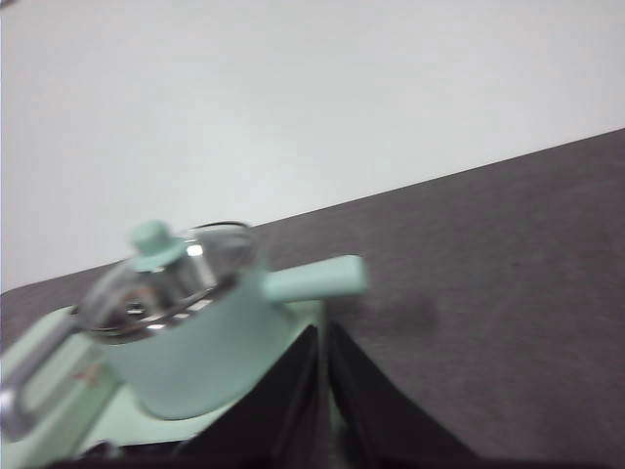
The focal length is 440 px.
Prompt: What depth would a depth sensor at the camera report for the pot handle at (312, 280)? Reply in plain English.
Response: The pot handle at (312, 280) sits 346mm from the camera.

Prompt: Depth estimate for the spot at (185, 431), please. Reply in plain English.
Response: Looking through the camera, the spot at (185, 431) is about 333mm away.

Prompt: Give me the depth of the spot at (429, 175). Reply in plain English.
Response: The camera sees the spot at (429, 175) at a depth of 739mm.

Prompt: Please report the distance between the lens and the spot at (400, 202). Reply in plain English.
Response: As far as I can tell, the spot at (400, 202) is 698mm from the camera.

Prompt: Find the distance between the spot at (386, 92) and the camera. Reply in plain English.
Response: Relative to the camera, the spot at (386, 92) sits at a depth of 689mm.

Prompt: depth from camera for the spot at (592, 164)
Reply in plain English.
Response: As far as I can tell, the spot at (592, 164) is 595mm from the camera.

